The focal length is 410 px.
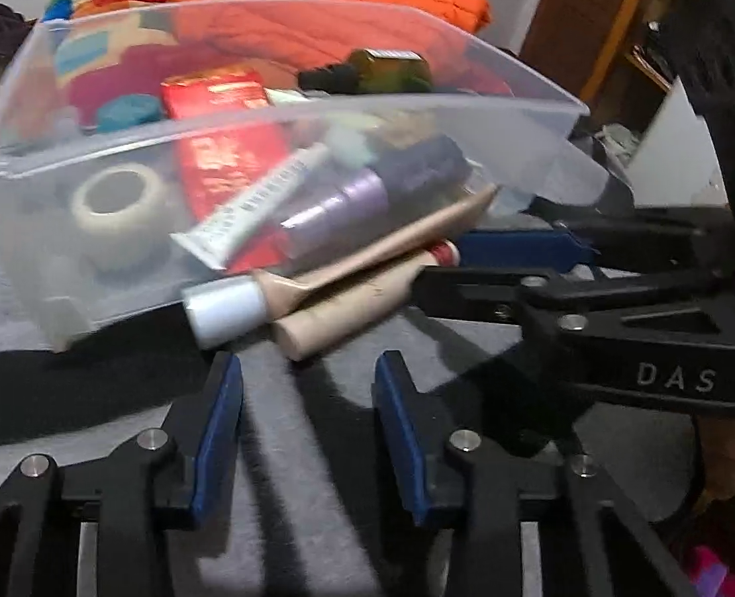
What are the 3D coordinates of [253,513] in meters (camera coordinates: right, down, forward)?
(-0.030, 0.062, 0.102)

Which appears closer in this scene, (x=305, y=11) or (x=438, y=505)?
(x=438, y=505)

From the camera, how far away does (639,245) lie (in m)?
0.14

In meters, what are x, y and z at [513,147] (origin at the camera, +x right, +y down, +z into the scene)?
(0.068, -0.066, 0.167)

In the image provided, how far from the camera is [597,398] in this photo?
8.2 cm

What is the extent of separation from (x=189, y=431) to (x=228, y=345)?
0.181 feet

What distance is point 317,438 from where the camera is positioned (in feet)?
0.40

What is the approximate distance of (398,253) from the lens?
155 millimetres

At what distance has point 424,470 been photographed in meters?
0.08

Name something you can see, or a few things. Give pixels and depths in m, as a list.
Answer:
- tape roll [120, 216]: 0.093 m

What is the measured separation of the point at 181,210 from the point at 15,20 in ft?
3.21

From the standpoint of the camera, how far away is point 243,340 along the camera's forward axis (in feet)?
0.45

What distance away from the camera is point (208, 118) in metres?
0.09

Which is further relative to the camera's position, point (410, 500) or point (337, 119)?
point (337, 119)

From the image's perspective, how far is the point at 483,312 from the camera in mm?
126

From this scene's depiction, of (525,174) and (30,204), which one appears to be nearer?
(30,204)

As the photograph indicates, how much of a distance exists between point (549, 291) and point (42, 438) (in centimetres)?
15.9
